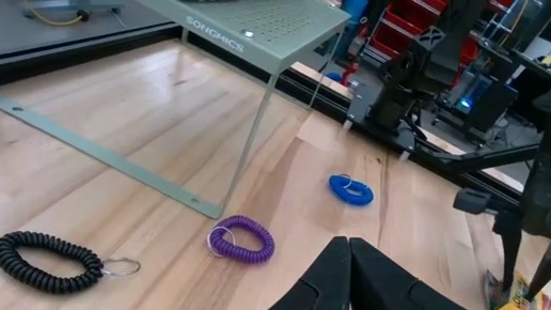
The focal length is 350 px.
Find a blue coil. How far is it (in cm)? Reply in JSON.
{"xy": [351, 191], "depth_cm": 42.4}
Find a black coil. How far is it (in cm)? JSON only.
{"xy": [46, 262], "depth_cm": 21.4}
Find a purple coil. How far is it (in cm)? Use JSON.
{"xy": [243, 239], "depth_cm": 29.9}
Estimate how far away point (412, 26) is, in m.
3.479
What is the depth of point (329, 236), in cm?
35.0
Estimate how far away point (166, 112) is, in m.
0.388
